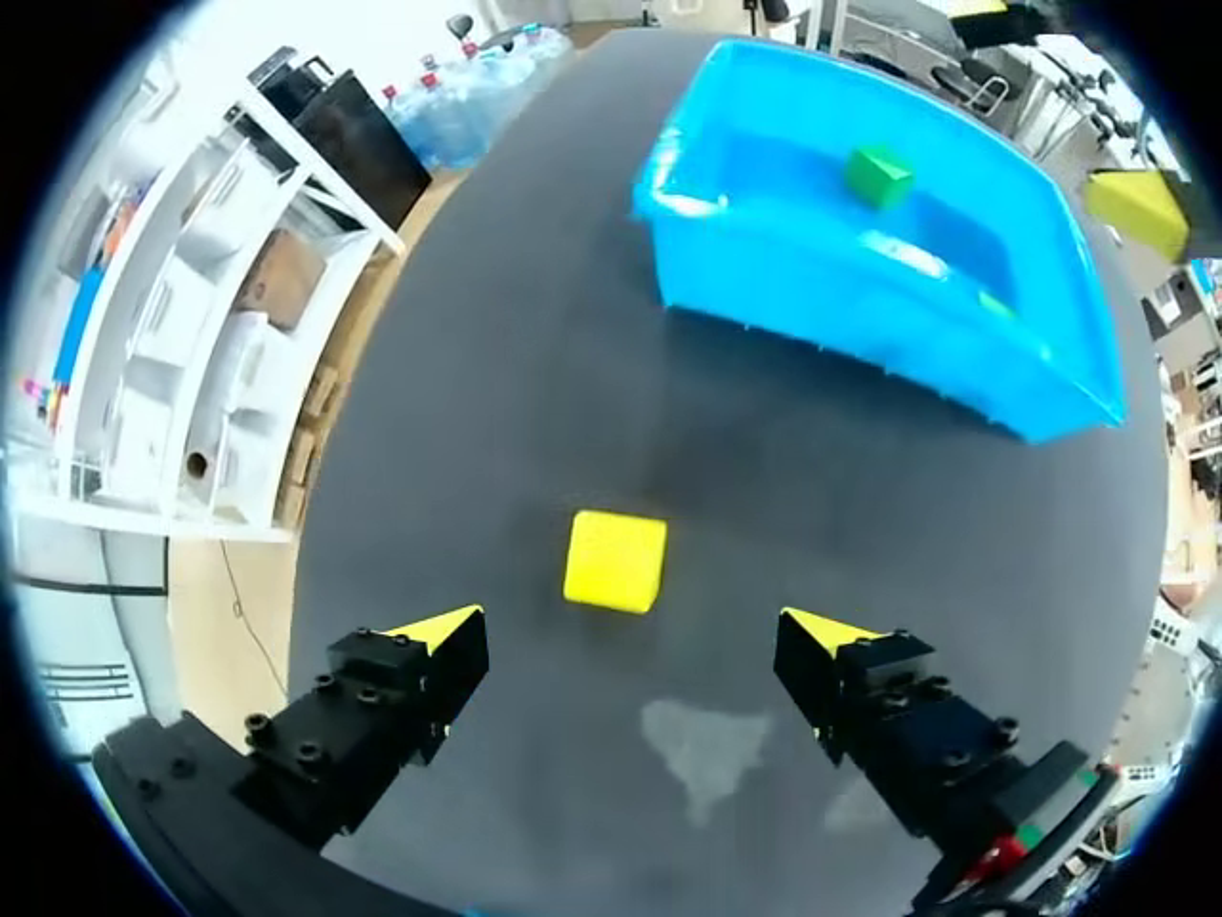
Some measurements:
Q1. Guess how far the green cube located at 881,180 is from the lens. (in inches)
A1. Depth: 5.7 inches.

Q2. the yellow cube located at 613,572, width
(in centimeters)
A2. It measures about 3.2 centimeters.

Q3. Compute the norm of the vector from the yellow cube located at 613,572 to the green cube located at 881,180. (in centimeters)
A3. Close to 23.8 centimeters.

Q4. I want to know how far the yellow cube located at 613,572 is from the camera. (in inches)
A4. The depth is 5.2 inches.

